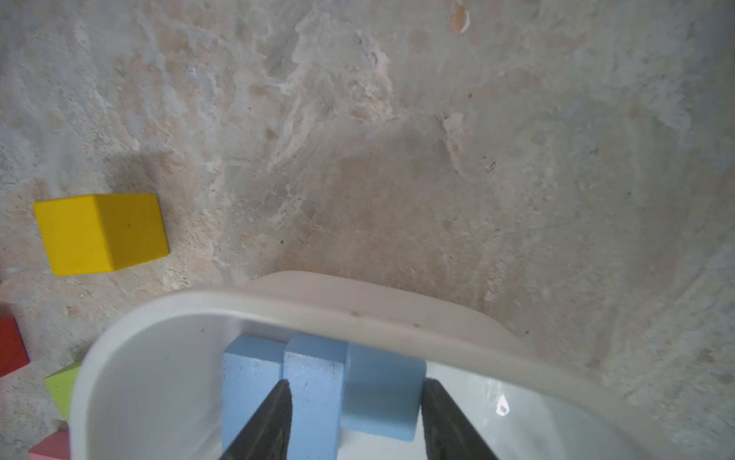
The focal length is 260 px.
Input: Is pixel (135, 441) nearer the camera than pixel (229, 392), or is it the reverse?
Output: pixel (135, 441)
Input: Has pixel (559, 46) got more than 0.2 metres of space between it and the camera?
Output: no
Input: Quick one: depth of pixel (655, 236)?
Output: about 0.104 metres
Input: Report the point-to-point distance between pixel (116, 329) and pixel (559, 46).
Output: about 0.169 metres
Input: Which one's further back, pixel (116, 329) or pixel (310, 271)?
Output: pixel (310, 271)
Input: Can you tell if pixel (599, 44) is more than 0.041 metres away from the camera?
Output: yes
